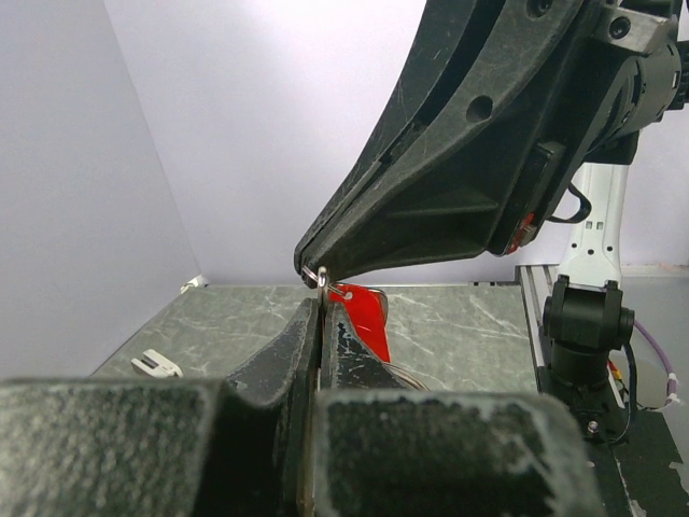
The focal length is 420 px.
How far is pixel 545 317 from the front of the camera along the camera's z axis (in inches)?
19.05

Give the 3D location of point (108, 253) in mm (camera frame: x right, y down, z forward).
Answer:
(-437, -15, 778)

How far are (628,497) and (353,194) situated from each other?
0.450m

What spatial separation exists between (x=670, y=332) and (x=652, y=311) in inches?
1.99

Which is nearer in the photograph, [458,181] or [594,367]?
[458,181]

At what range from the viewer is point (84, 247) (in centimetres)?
73.1

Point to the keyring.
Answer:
(321, 280)

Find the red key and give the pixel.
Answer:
[366,312]

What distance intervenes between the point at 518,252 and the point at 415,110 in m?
0.715

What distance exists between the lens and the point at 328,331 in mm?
112

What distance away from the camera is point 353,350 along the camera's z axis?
0.320 ft

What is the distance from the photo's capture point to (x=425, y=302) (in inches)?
29.70

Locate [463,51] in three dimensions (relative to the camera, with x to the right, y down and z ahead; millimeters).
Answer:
(40, -70, 138)

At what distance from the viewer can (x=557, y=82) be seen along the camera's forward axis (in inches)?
5.30

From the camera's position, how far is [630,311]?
45.3 centimetres

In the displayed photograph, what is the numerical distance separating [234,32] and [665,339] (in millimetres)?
827

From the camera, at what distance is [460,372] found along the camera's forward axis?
1.937 feet

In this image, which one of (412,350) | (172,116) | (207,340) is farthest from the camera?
(172,116)

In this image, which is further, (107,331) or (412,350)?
(107,331)
